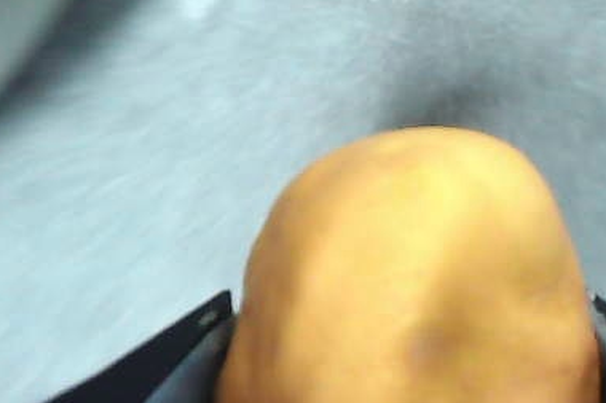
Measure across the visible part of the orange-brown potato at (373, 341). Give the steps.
Actual size ≈ 5.4 cm
Edge pixels: (233, 341), (595, 341)
Apparent size = 595 − 233 = 362 px
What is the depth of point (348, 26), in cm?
18.1
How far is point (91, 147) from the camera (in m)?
0.187
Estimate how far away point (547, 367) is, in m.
0.096
